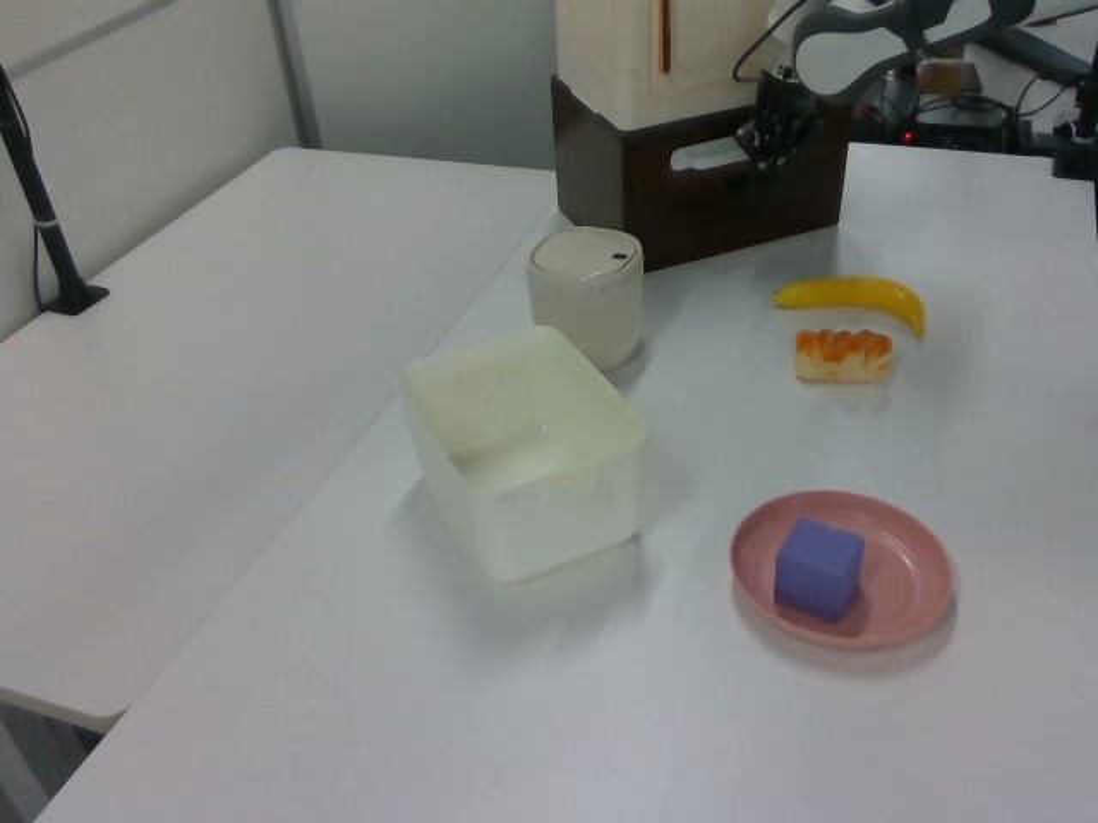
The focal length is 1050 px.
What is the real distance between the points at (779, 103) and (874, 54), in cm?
23.1
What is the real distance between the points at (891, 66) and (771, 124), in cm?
27.8
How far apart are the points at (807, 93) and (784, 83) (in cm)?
3.2
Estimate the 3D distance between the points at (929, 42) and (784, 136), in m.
0.344
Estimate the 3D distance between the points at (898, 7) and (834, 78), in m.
0.095
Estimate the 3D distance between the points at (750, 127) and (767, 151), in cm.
5.8
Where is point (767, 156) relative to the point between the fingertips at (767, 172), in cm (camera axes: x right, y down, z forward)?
-0.8, -1.2, -3.7
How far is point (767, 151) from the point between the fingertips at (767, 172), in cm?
5.0
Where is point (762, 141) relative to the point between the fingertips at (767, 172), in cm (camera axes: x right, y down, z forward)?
-1.6, -3.1, -4.3
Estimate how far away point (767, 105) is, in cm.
130.4
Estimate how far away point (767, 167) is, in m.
1.408
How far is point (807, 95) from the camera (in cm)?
127.8
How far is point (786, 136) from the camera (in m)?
1.361
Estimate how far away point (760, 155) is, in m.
1.373
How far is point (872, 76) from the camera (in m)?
1.086
